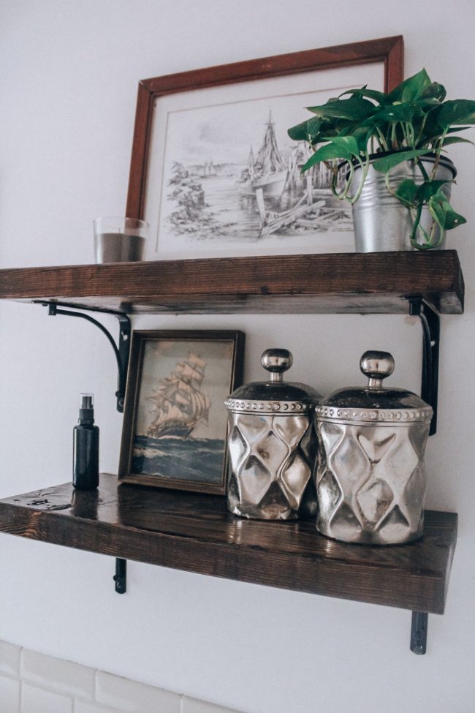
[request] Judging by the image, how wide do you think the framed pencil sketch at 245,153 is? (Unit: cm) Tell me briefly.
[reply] The width across the framed pencil sketch at 245,153 works out to 31.6 cm.
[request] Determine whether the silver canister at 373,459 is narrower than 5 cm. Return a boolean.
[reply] false
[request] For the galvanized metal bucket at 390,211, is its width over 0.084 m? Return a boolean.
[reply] true
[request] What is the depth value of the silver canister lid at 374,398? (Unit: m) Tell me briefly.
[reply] In this image, the depth of the silver canister lid at 374,398 is roughly 0.995 m.
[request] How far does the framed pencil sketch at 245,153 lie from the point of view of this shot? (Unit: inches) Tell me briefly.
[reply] The camera sees the framed pencil sketch at 245,153 at a depth of 49.5 in.
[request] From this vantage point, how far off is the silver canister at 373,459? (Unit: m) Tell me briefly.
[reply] The distance between the lens and the silver canister at 373,459 is 0.985 m.
